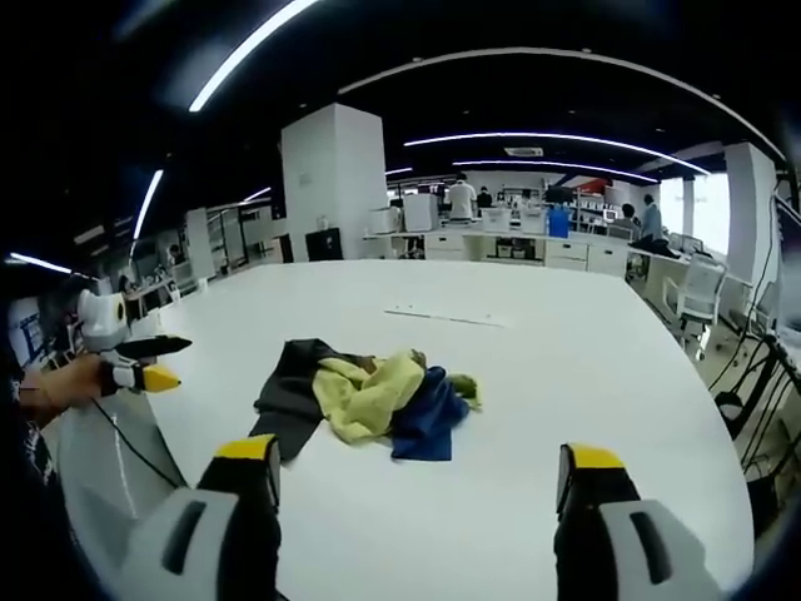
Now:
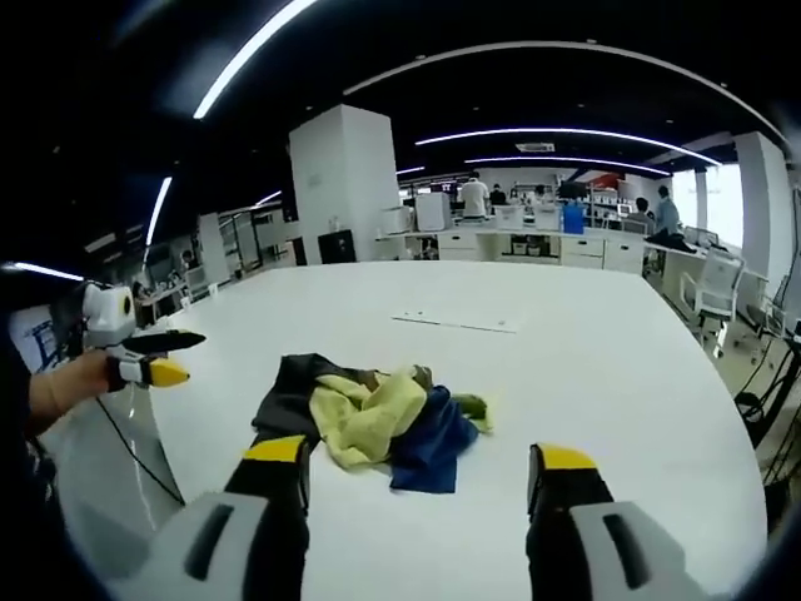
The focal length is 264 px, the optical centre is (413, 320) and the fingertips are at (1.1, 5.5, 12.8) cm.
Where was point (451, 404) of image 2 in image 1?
[445, 383]
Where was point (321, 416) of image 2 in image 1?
[323, 396]
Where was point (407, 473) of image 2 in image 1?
[408, 443]
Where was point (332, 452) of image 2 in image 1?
[335, 428]
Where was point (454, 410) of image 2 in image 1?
[448, 388]
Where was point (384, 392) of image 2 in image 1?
[384, 372]
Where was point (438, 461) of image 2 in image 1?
[435, 431]
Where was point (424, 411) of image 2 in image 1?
[422, 388]
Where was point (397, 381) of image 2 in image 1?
[395, 362]
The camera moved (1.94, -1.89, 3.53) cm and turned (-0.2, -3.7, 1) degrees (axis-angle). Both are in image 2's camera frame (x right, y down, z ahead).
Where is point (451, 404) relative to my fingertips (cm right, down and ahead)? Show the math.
In image 1: (445, 383)
Lens distortion: too large to triangulate
Estimated depth ≈ 28.7 cm
Right of the camera ≈ 4.4 cm
Down from the camera ≈ 9.6 cm
Offset = (right, down, depth) − fingertips = (4.4, 9.6, 28.7) − (1.1, 5.5, 12.8) = (3.3, 4.1, 15.9) cm
Between the fingers? no
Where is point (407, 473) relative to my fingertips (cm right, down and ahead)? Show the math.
In image 1: (408, 443)
Lens distortion: too large to triangulate
Estimated depth ≈ 24.0 cm
Right of the camera ≈ -0.6 cm
Down from the camera ≈ 15.9 cm
Offset = (right, down, depth) − fingertips = (-0.6, 15.9, 24.0) − (1.1, 5.5, 12.8) = (-1.7, 10.4, 11.2) cm
Between the fingers? no
